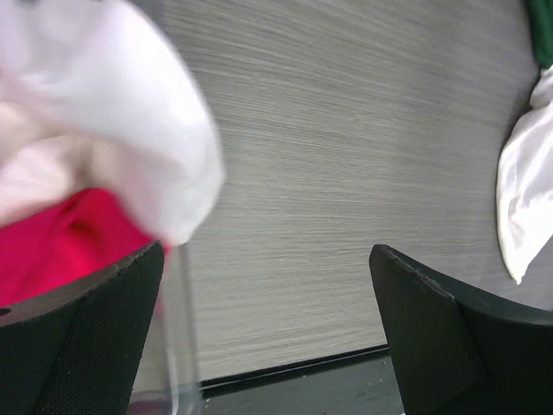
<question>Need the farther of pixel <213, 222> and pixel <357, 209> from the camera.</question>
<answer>Pixel <357, 209>.</answer>
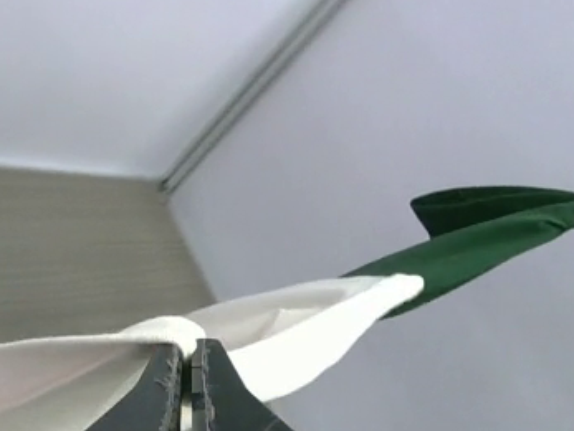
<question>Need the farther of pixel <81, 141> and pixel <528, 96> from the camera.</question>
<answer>Pixel <81, 141>.</answer>
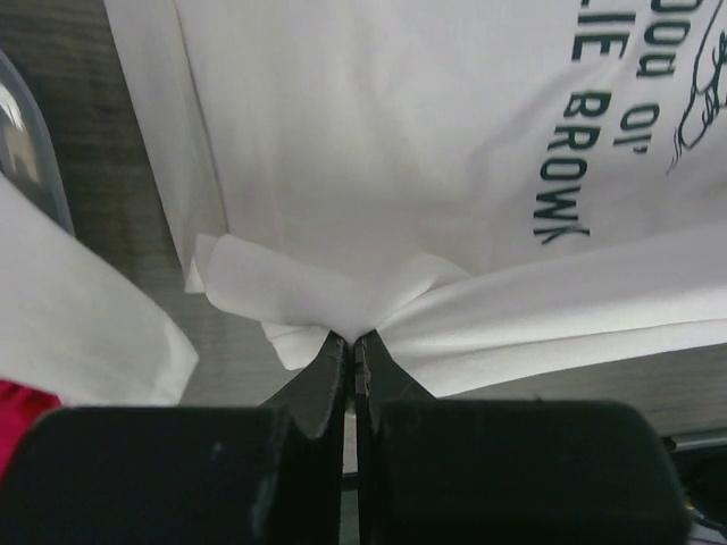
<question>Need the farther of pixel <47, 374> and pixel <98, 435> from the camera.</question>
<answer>Pixel <47, 374>.</answer>
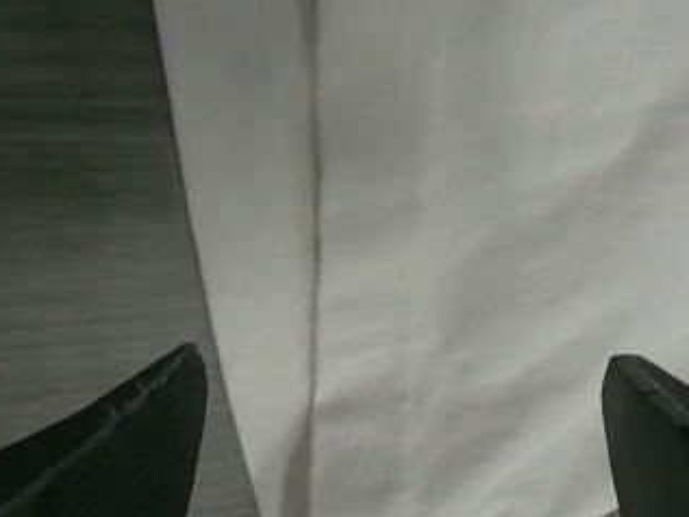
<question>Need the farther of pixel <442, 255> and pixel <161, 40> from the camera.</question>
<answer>Pixel <442, 255>.</answer>
